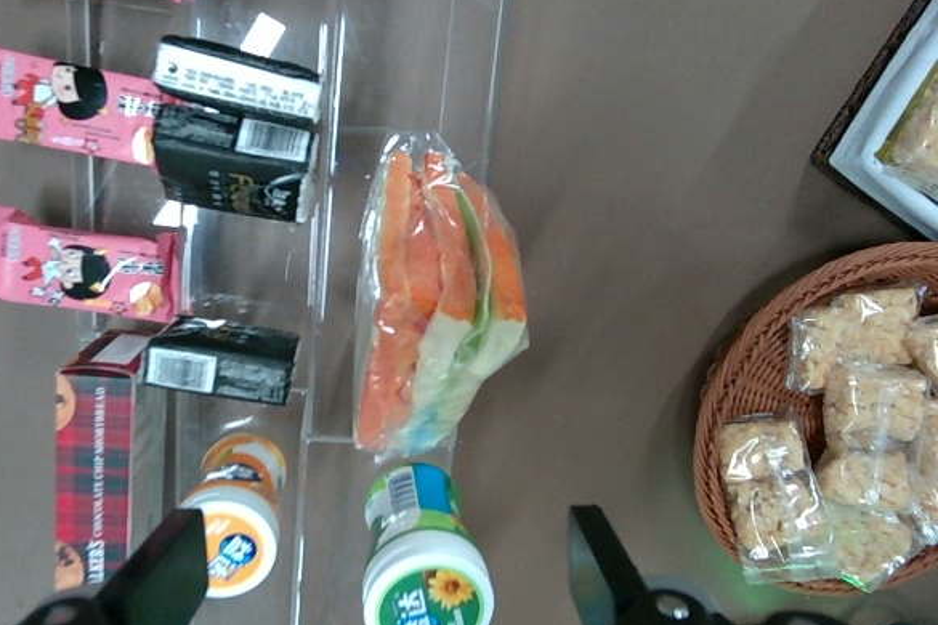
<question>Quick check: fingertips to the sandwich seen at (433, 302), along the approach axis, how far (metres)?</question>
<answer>0.058</answer>
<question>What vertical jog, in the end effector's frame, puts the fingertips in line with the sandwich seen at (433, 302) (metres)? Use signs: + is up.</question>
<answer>0.046</answer>
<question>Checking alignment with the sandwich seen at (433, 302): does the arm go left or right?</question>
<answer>right</answer>
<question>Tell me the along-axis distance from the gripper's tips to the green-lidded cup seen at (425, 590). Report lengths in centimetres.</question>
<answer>8.7</answer>
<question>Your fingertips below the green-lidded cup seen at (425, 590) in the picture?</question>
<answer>no</answer>
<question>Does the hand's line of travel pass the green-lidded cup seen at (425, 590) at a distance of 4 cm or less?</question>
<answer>no</answer>
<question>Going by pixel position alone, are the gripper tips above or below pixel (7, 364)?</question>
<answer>below</answer>
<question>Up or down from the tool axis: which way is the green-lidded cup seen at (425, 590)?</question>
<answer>down</answer>
